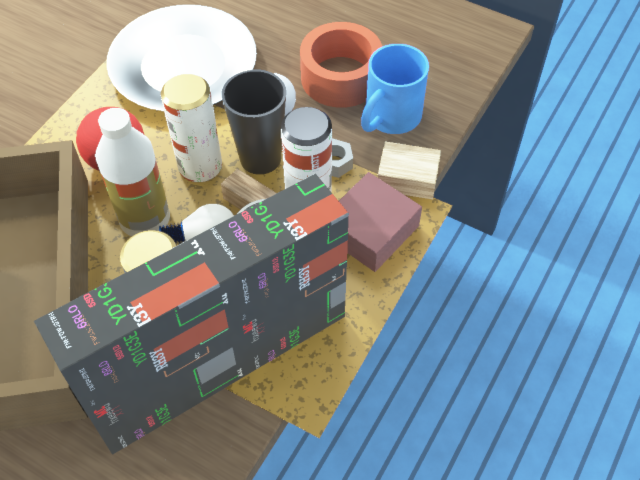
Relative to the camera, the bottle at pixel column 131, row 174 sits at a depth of 0.86 meters.
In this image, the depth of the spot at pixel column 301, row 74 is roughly 1.07 meters.
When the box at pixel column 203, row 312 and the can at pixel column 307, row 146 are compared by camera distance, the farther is the can.
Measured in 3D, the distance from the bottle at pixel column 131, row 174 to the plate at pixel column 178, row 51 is 0.31 meters.
